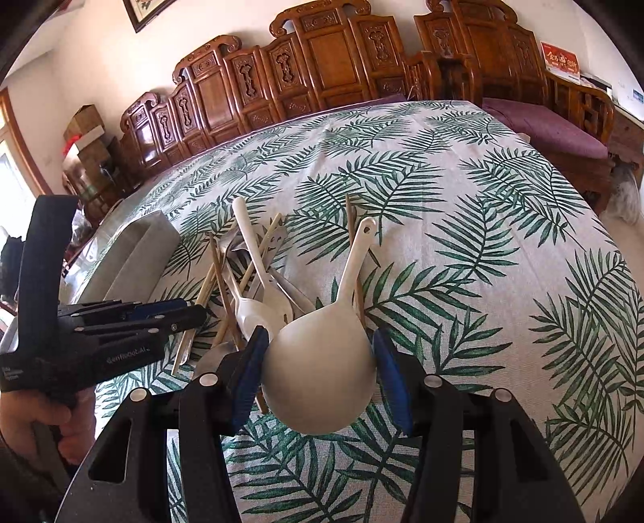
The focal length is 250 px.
### In this picture, how far from the camera is pixel (508, 328)?
(A) 19.4cm
(B) 4.8cm
(C) 7.6cm
(D) 12.2cm
D

### Along the optical axis, what's the offset from pixel (532, 288) to pixel (387, 250)?
(A) 3.5cm
(B) 6.4cm
B

### Less than 20cm between the lens and pixel (384, 467)?
(A) No
(B) Yes
B

### In this image, which is closer: pixel (494, 271) or pixel (132, 369)?
(A) pixel (494, 271)
(B) pixel (132, 369)
B

### Depth reading at pixel (331, 138)?
(A) 39.9cm
(B) 64.0cm
A

